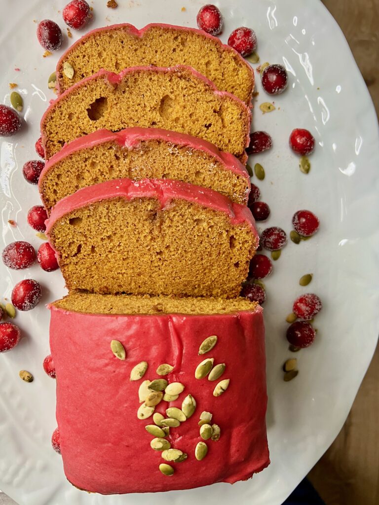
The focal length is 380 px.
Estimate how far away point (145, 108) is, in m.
0.216
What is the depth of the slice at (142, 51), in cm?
24.8
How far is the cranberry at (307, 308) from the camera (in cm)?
26.6
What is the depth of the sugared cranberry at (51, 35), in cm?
24.5
